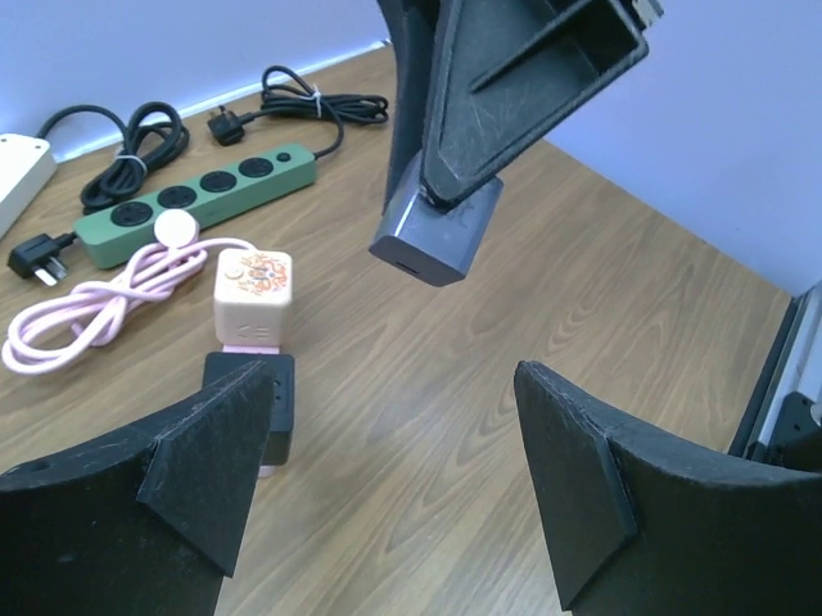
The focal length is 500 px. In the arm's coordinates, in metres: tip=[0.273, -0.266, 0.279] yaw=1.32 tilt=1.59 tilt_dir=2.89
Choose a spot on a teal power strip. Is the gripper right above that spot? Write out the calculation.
Teal power strip: at (218, 195)
Spot straight below the gripper: (342, 577)
Offset right in the picture ≈ -0.155 m
Offset up in the picture ≈ 0.329 m
Picture right, in the arm's axes = (cos(yaw), sin(yaw)) = (cos(1.32), sin(1.32)) = (0.248, 0.969)
Picture up, in the arm's axes = (-sin(yaw), cos(yaw)) = (-0.969, 0.248)
Move = offset right * picture right + offset up * picture up = -0.155 * (0.248, 0.969) + 0.329 * (-0.969, 0.248) = (-0.357, -0.069) m
New position = tip + move = (0.273, -0.266) + (-0.357, -0.069) = (-0.084, -0.335) m
Distance to move = sqrt((-0.357)^2 + (-0.069)^2) = 0.364 m
Lined up (within 0.02 m)? 0.364 >= 0.02, so no
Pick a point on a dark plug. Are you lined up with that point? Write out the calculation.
Dark plug: at (35, 257)
Spot straight below the gripper: (342, 577)
Offset right in the picture ≈ -0.281 m
Offset up in the picture ≈ 0.224 m
Picture right, in the arm's axes = (cos(yaw), sin(yaw)) = (cos(1.32), sin(1.32)) = (0.248, 0.969)
Picture up, in the arm's axes = (-sin(yaw), cos(yaw)) = (-0.969, 0.248)
Move = offset right * picture right + offset up * picture up = -0.281 * (0.248, 0.969) + 0.224 * (-0.969, 0.248) = (-0.287, -0.217) m
New position = tip + move = (0.273, -0.266) + (-0.287, -0.217) = (-0.014, -0.483) m
Distance to move = sqrt((-0.287)^2 + (-0.217)^2) = 0.360 m
Lined up (within 0.02 m)? 0.360 >= 0.02, so no
